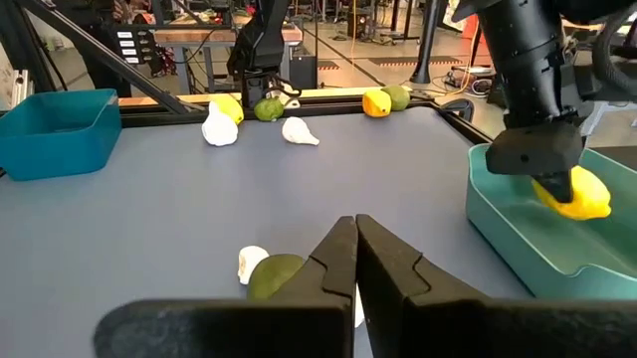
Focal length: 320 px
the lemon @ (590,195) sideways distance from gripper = Right by 24.3 cm
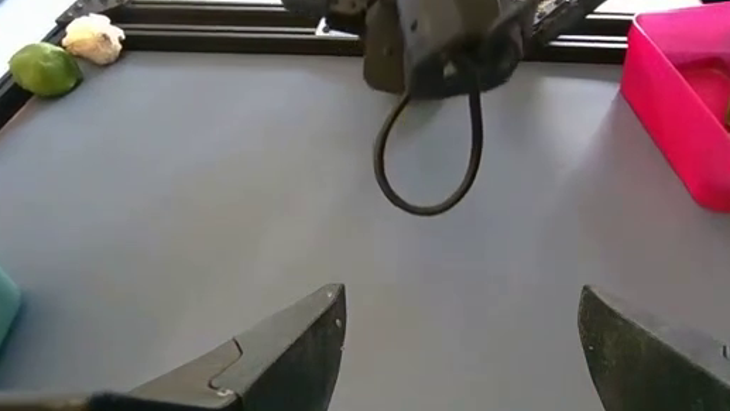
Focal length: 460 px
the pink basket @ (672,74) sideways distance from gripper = Right by 17.7 cm
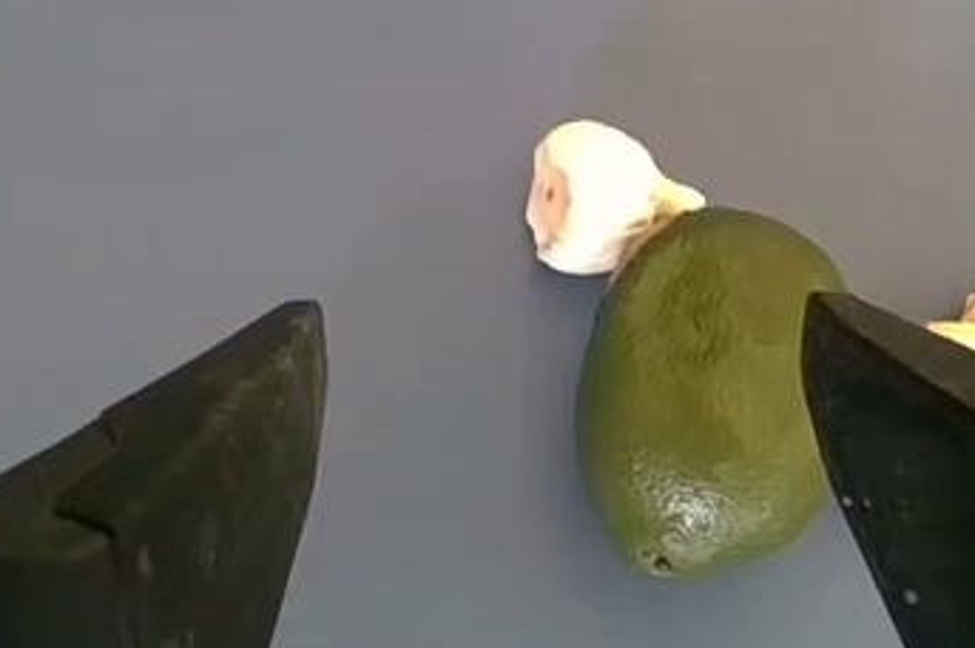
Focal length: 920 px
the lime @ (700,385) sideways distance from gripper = Right by 2.9 cm
